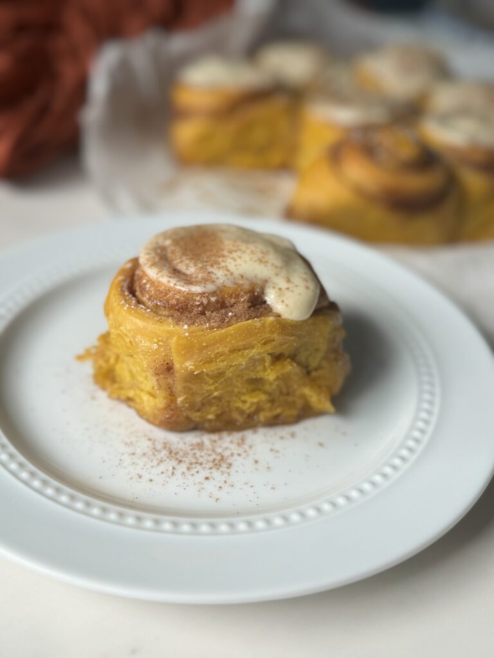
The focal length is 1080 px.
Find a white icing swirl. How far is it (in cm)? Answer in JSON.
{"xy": [232, 265], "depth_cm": 34.5}
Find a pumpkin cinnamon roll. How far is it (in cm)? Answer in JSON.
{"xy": [219, 333], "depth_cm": 33.3}
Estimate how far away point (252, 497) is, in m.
0.33
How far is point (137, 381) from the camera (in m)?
0.36
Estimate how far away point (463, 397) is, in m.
0.35
